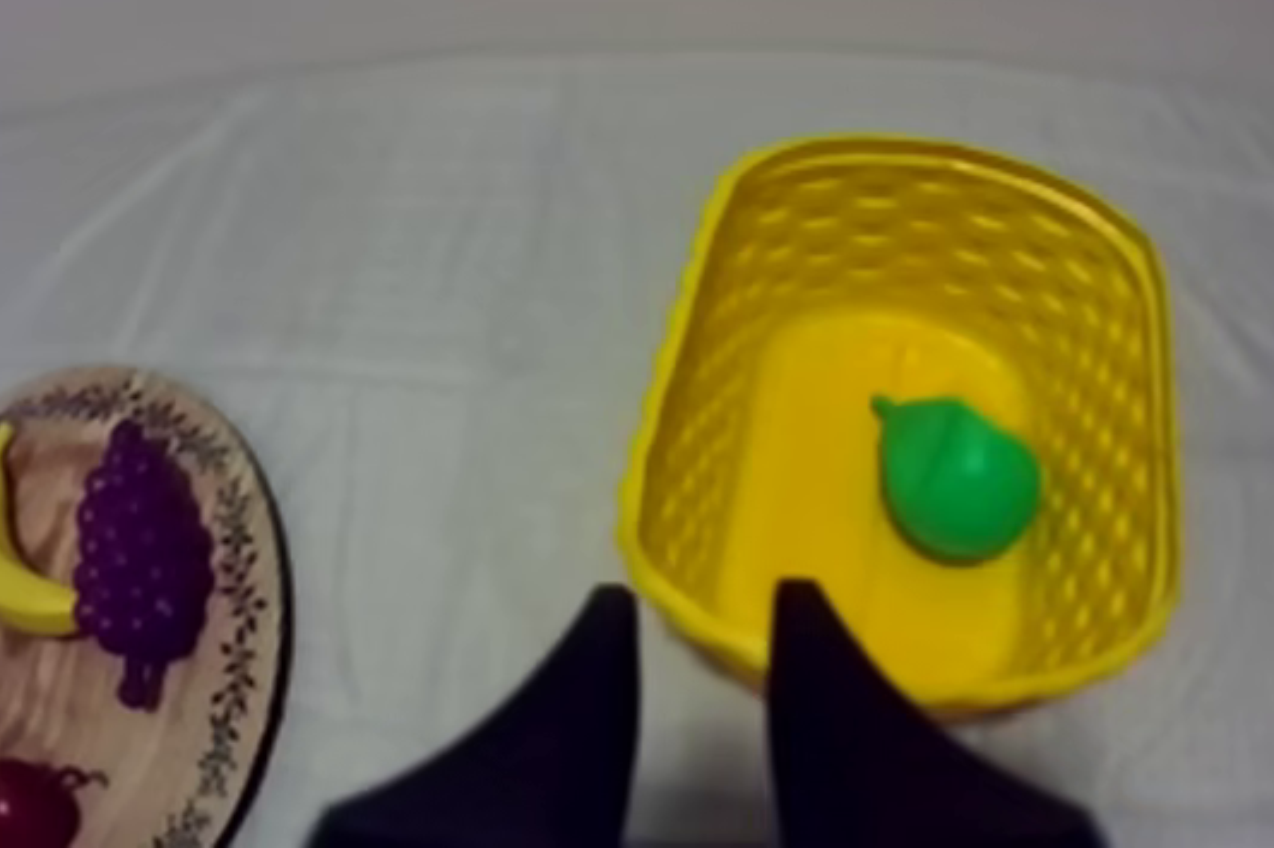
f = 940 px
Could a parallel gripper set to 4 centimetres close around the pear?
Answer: No.
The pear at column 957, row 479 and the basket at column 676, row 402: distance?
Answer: It comes to 10.5 centimetres.
